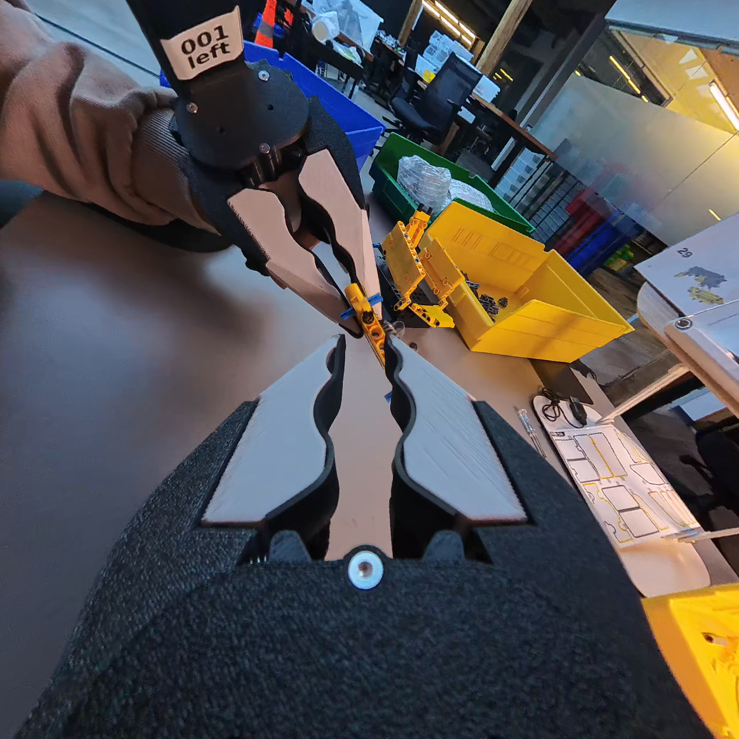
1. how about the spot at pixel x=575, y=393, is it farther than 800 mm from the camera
no
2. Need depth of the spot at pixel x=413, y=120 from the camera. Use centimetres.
about 297.8 cm
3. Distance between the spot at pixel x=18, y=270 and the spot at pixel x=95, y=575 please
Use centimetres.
about 20.0 cm
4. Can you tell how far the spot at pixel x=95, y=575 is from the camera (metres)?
about 0.137 m
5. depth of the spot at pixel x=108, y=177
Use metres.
about 0.233 m
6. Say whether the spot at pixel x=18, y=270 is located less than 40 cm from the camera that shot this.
yes
